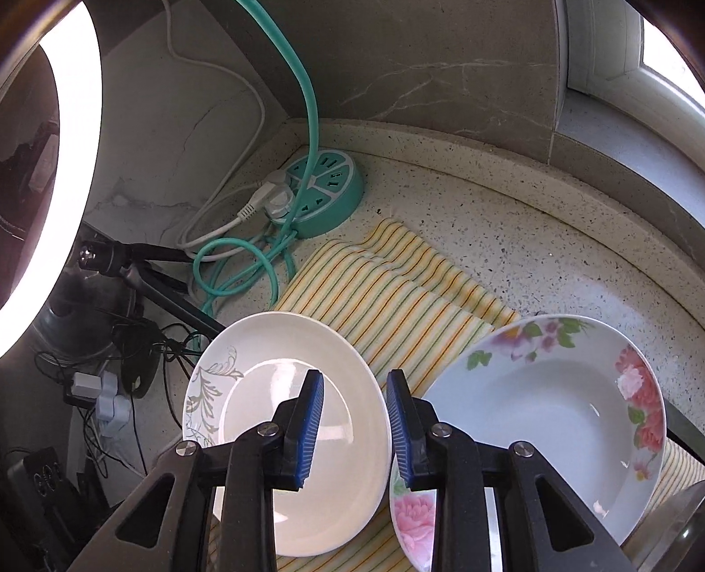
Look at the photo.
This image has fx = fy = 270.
How far back from the lens is the teal power strip @ (326, 194)? Round it.
0.27 m
So how far away from us is the spot at pixel (171, 266) in this picture? Round it.
0.32 m
please estimate depth for the flowered plate @ (553, 398)
Round it.
0.13 m
Can you tell if the spot at pixel (459, 414) is closer to the camera than the spot at pixel (570, 243)? Reply YES or NO.
YES
dist the flowered plate @ (553, 398) to the teal power strip @ (326, 194)? Round it.
0.27 m
Depth difference? the spot at pixel (384, 156) vs. the spot at pixel (576, 347). Round it.
0.19 m
the spot at pixel (351, 413) vs the spot at pixel (199, 106), which is further away
The spot at pixel (199, 106)
